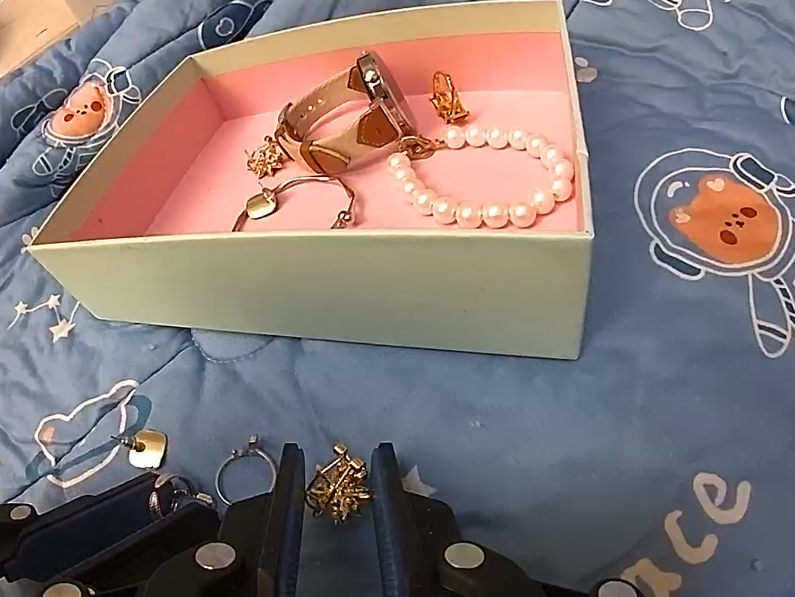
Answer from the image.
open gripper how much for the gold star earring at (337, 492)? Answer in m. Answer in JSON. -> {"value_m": 0.015}
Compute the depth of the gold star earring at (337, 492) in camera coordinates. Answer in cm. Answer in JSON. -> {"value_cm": 12.8}
